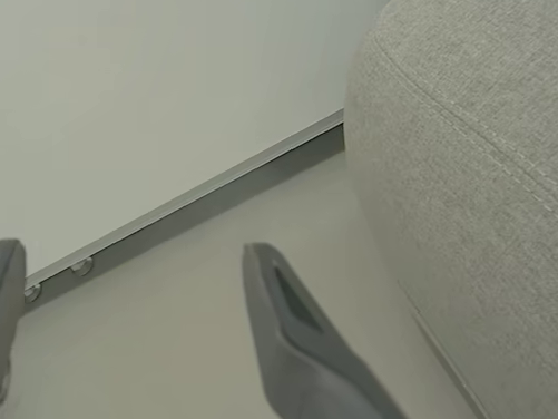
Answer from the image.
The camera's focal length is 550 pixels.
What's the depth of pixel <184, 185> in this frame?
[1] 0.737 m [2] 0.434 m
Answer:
[1] 0.737 m
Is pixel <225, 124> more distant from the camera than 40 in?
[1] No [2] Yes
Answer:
[1] No
